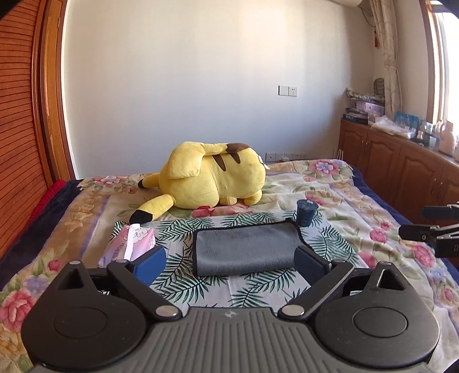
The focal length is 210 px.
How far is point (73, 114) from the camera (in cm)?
128.4
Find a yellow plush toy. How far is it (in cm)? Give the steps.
Location: (212, 178)
Edge pixels: (190, 141), (200, 208)
Size in the image = √((200 - 190)² + (208 - 141)²) = 68 px
Actual size ≈ 22.6 cm
Distance from the camera = focal length · actual size / size in the image = 210 · 22.6 / 68 = 69.8 cm
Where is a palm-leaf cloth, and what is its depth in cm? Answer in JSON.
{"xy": [252, 290], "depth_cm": 40.3}
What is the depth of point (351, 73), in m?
1.45
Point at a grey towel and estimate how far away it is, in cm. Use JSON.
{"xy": [247, 247], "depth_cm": 50.6}
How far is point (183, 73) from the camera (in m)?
1.33
